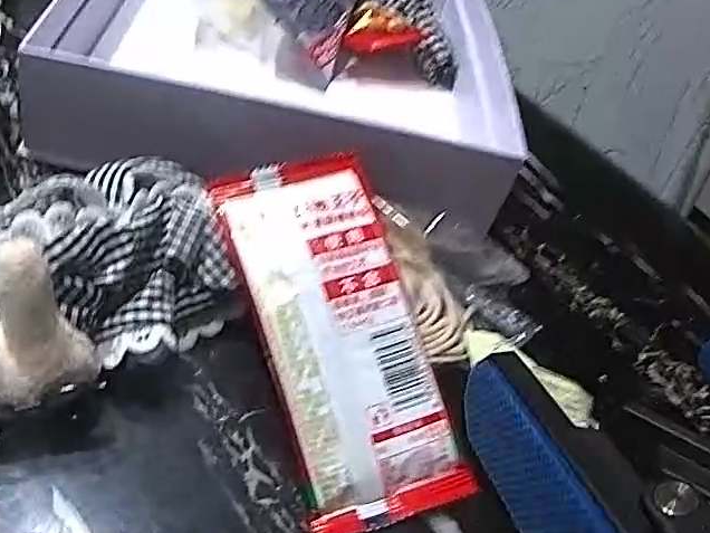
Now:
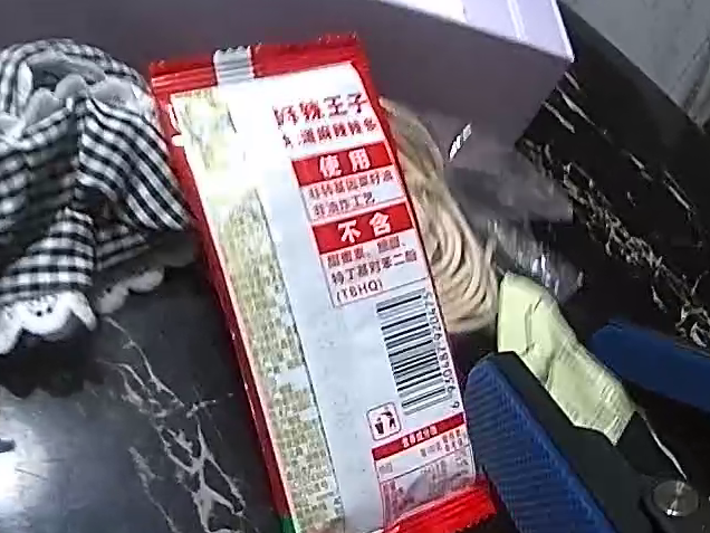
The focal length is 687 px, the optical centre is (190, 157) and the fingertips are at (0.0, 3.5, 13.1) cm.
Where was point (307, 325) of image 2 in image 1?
[319, 347]
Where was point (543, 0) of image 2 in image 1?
[509, 115]
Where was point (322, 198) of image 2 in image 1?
[328, 263]
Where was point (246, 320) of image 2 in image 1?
[276, 346]
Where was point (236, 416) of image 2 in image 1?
[273, 419]
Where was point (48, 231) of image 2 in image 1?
[146, 285]
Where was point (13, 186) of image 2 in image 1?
[124, 252]
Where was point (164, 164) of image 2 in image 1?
[223, 244]
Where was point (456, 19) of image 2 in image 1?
[442, 136]
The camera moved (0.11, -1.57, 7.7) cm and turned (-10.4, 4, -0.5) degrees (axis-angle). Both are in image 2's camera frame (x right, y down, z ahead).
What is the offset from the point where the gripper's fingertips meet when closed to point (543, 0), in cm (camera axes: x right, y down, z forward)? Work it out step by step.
In image 1: (509, 115)
Lens distortion: too large to triangulate
Estimated depth ≈ 21.4 cm
Right of the camera ≈ 12.4 cm
Down from the camera ≈ -5.5 cm
From the fingertips = (right, down, depth) - fingertips = (12.4, -5.5, 21.4) - (0.0, 3.5, 13.1) = (12.4, -9.0, 8.3) cm
Between the fingers? no
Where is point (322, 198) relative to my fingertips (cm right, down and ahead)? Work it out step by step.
In image 1: (328, 263)
Lens distortion: small
Corrected for the turn = (328, 263) rotated by (10.4, -4, 0.5) degrees = (277, 138)
Shift in y = 138 - 198 = -60 px
Pixels from centre = 138 - 157 = -19 px
Depth = (focal length × move down - pixels from centre × move ahead) / shift = (687 × (-1.57) - (-19) × 7.7) / (-60) = (-1078.59 - (-146.3)) / (-60) = -932.29 / (-60) = 15.5 cm
Right of the camera = (x - centre x) × depth / focal length = (322 - 190) × 15.5 / 687 = 3.0 cm
Down from the camera = (y - centre y) × depth / focal length = (198 - 157) × 15.5 / 687 = 0.9 cm
From the fingertips = (right, down, depth) - fingertips = (3.0, 0.9, 15.5) - (0.0, 3.5, 13.1) = (3.0, -2.6, 2.4) cm
Between the fingers? no
